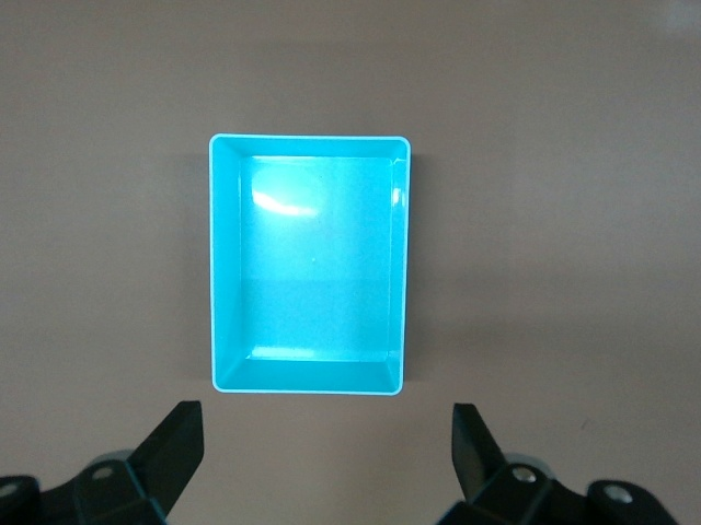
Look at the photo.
The spot at (x=468, y=47) and the container @ (x=307, y=263) are 38.0 cm apart.
For the container @ (x=307, y=263) versus the spot at (x=78, y=509), the deeper object is the container @ (x=307, y=263).
From where the picture was taken, the spot at (x=663, y=500) is about 66.3 cm away.
The spot at (x=552, y=302) appears at a camera distance of 62.9 cm.
Measured from the camera, the spot at (x=151, y=263) is 61.9 cm away.
From where the picture was taken, the spot at (x=23, y=30) is about 58.5 cm away.
